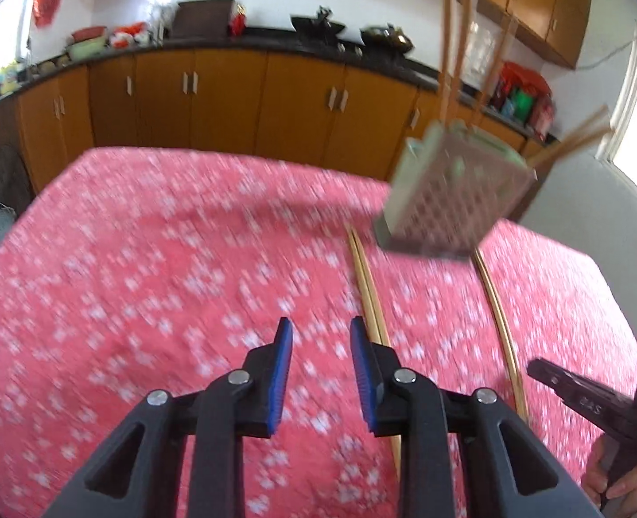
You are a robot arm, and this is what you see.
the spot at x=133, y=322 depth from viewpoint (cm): 15.7
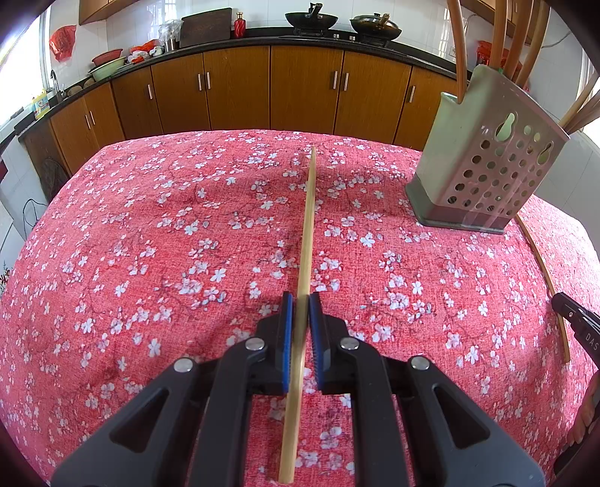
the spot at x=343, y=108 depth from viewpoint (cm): 107.2
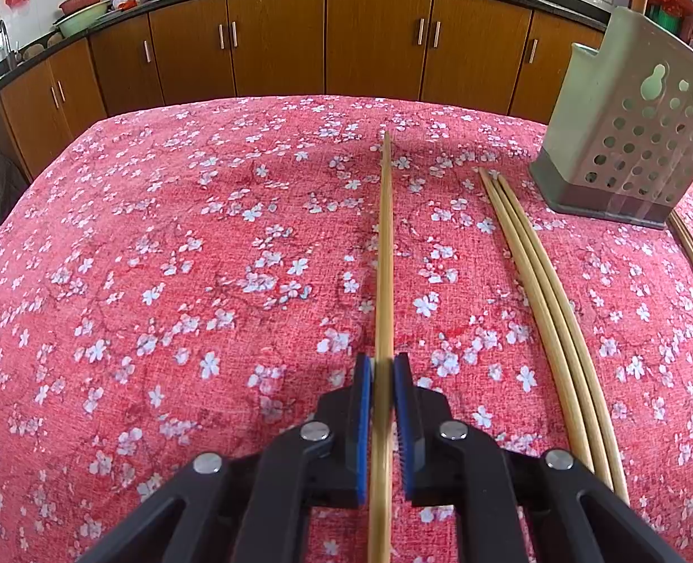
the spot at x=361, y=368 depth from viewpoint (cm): 10.7
